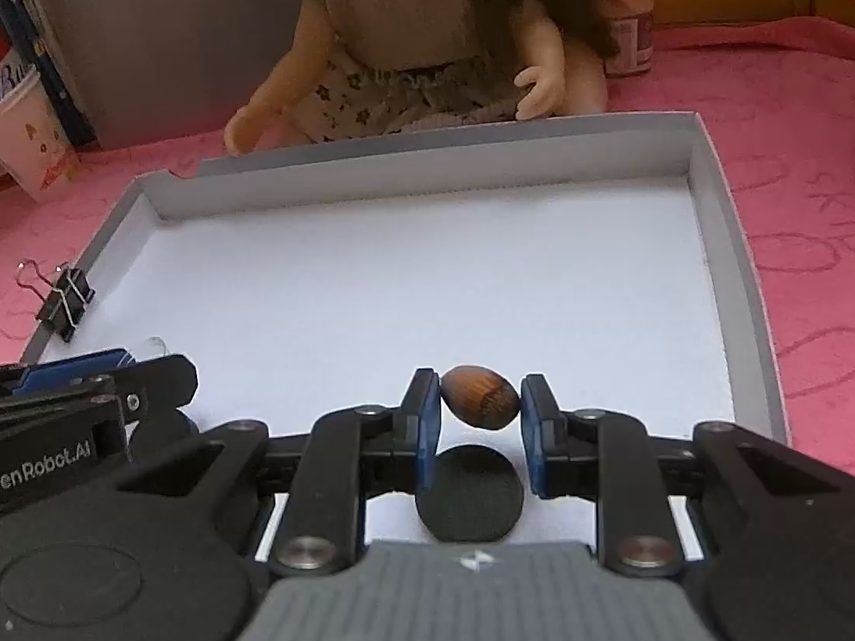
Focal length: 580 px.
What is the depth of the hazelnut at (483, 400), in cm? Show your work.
Actual size ~ 2.0 cm
Endpoints: (452, 368), (508, 425)
Size in pixels = sqrt((508 - 452)**2 + (425 - 368)**2) = 80 px
Depth = focal length * actual size / size in pixels = 580 * 2.0 / 80 = 14.5 cm
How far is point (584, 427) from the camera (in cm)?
10.1
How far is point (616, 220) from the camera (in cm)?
24.2
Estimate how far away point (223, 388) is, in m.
0.220
